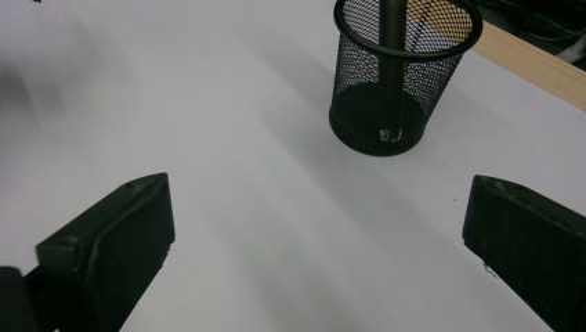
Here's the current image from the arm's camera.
Query: Compute the depth of the spot at (496, 280) in camera coordinates. Reply in plain English.
Result: I'd estimate 191 mm.
Query: Between the spot at (535, 74) and the spot at (553, 98), what's closest to the camera? Reply in plain English.
Result: It's the spot at (553, 98).
Query: Distance of the spot at (524, 82) relative to the spot at (535, 74)? Reply in plain English.
Result: Approximately 62 mm.
Query: ok so the spot at (335, 161) and the spot at (524, 82), which one is further away from the camera in this shot
Reply in plain English.
Result: The spot at (524, 82) is further away.
Query: Is the spot at (278, 206) more in the foreground than the spot at (296, 103)? Answer yes or no.
Result: Yes
